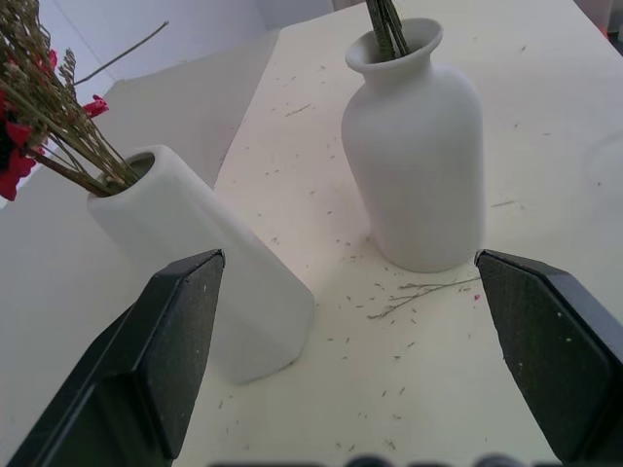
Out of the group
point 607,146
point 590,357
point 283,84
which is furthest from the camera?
point 283,84

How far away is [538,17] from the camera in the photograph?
42.0 centimetres

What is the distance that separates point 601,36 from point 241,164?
0.38 meters

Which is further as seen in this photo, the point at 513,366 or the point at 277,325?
the point at 277,325

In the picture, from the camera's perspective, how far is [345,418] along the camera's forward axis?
212mm

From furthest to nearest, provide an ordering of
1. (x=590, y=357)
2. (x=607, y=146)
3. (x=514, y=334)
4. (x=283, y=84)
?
1. (x=283, y=84)
2. (x=607, y=146)
3. (x=514, y=334)
4. (x=590, y=357)

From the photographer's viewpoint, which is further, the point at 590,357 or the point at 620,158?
the point at 620,158

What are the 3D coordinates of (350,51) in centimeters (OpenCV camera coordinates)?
(2.0, -9.4, 19.0)

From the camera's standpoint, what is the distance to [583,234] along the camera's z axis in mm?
232

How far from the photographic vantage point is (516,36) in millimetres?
410

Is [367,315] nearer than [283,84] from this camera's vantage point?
Yes

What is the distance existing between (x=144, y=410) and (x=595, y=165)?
0.31m

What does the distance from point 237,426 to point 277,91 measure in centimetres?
42.8

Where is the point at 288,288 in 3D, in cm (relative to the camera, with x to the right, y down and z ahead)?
(-1.4, 3.1, 23.4)

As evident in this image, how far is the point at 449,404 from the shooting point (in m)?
0.20

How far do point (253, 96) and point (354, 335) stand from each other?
0.41 metres

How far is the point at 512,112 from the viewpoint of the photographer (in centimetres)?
32.8

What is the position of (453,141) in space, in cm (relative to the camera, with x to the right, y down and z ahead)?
(6.9, -4.7, 18.7)

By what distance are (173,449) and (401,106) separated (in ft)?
0.53

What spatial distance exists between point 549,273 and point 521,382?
0.03 metres

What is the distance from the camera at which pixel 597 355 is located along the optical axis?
0.06m

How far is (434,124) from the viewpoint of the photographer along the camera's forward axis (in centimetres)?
18.0

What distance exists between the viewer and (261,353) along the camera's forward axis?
225 millimetres
